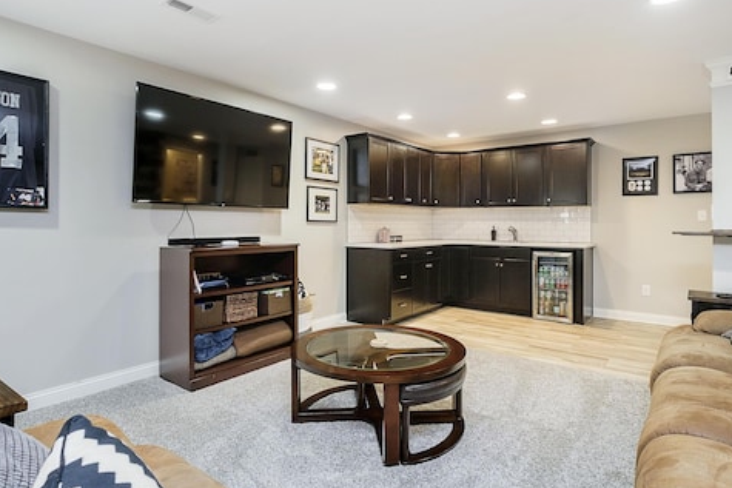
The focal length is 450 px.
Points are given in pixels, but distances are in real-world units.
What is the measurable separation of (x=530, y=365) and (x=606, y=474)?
158 centimetres

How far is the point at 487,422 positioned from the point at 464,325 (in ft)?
8.08

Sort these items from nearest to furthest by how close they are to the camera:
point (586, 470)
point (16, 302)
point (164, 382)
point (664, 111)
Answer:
1. point (586, 470)
2. point (16, 302)
3. point (164, 382)
4. point (664, 111)

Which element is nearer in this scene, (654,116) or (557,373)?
(557,373)

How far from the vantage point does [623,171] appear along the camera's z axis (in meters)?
5.39

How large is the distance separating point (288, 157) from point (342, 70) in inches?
42.7

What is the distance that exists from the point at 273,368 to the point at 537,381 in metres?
2.01

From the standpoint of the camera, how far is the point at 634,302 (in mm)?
5436

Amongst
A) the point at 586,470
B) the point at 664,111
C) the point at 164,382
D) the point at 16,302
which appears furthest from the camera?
the point at 664,111

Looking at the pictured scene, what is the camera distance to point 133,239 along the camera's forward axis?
329cm

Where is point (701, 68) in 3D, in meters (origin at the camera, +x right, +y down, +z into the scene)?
(2.57, -1.35, 3.46)

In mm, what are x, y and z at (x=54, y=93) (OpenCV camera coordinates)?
(-1998, -971, 2815)

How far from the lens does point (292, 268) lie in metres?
4.07

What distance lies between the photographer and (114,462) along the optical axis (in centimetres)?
79

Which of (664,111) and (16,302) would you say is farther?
(664,111)

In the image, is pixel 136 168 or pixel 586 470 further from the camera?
pixel 136 168

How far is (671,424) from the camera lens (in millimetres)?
1648

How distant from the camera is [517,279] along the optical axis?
18.5ft

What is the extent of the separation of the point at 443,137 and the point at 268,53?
142 inches

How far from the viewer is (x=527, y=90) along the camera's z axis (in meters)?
3.99

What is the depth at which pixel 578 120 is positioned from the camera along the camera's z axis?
5177 mm

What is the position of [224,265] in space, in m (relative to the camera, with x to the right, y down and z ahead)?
(-1.23, 0.18, 3.92)

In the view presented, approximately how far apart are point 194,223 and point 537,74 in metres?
3.01
